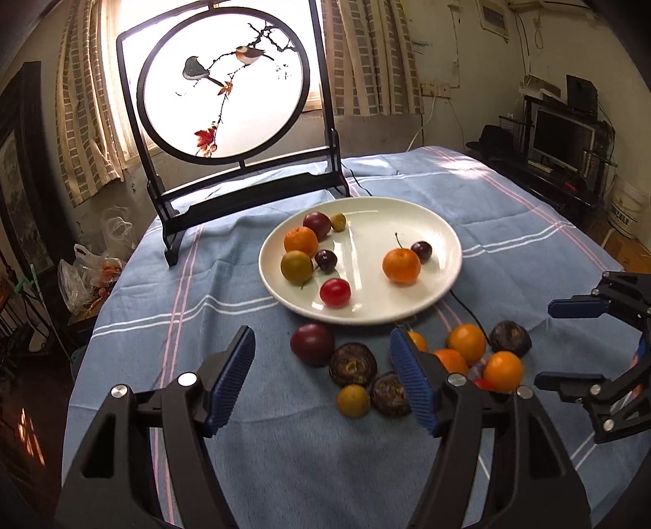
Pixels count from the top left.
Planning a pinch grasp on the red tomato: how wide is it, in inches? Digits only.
1.3
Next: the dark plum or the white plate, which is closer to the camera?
dark plum
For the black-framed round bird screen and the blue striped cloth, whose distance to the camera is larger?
black-framed round bird screen
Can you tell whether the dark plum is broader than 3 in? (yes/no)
No
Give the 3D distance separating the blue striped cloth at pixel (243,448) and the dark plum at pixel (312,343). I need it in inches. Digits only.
4.4
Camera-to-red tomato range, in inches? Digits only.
9.9
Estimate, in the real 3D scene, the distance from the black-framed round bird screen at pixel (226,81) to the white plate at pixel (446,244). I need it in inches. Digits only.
16.5
